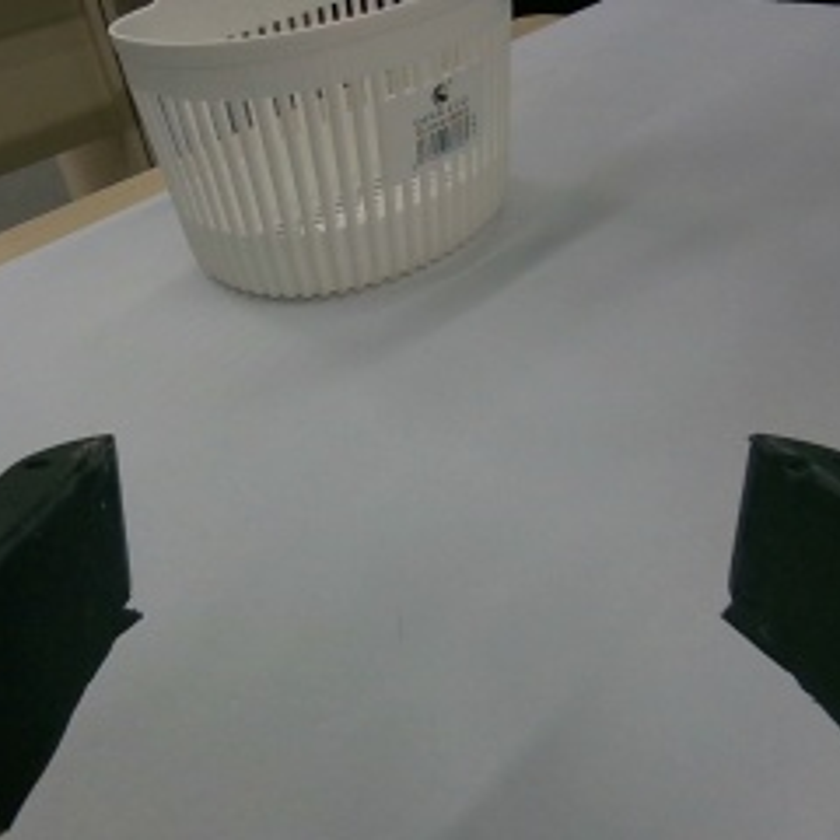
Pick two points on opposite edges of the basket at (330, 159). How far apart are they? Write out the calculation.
True span ≈ 14.3 cm
Edges: (155, 148), (505, 148)
Apparent span = 505 − 155 = 350 px
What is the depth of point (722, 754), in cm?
15.6
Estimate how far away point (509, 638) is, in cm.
18.4
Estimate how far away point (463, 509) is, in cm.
21.8
